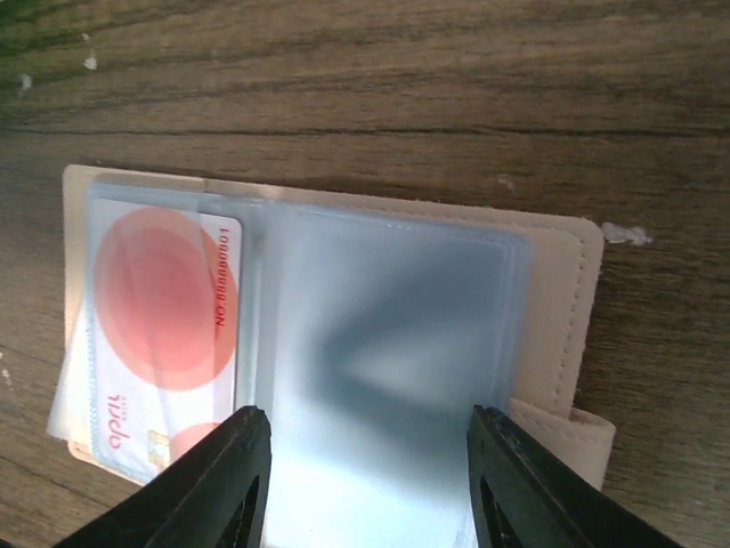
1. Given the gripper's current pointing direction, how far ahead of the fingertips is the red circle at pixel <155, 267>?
4.5 cm ahead.
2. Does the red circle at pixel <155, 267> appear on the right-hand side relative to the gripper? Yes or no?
no
